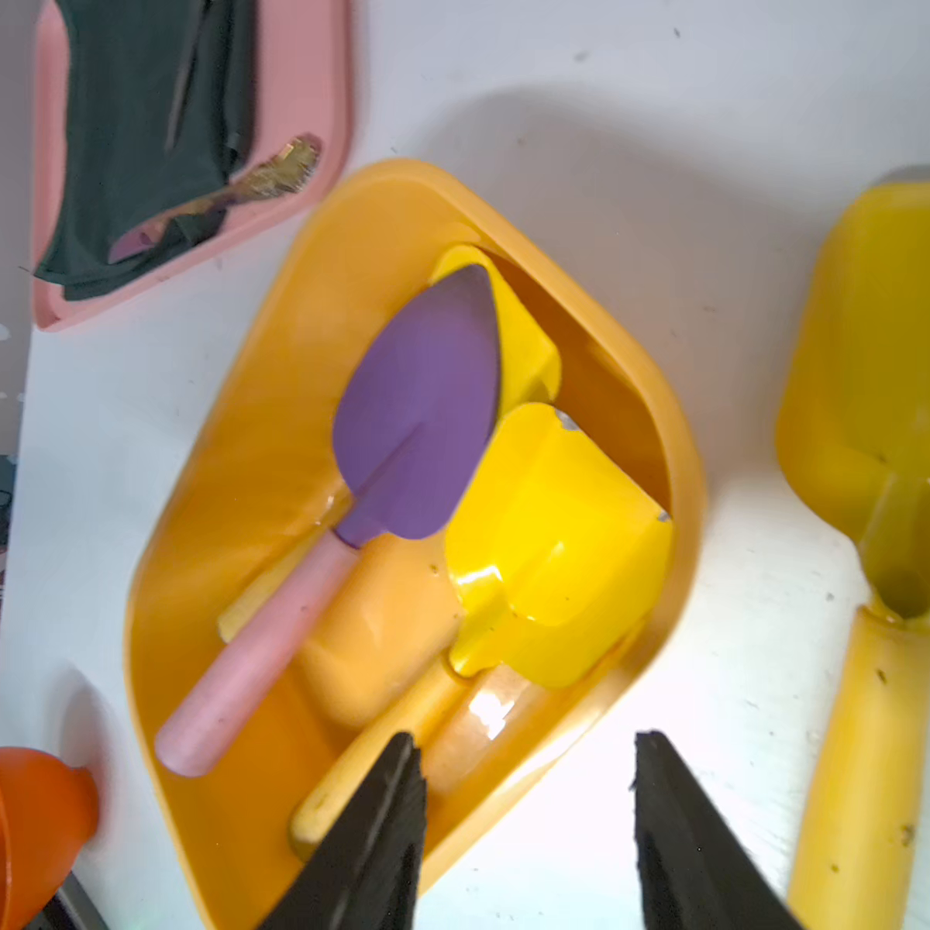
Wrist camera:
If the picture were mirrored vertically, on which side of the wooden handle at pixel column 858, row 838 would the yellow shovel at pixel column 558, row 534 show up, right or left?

left

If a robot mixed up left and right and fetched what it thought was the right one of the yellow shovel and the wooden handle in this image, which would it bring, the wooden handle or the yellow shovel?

the yellow shovel

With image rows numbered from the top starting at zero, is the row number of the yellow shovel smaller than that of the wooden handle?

yes

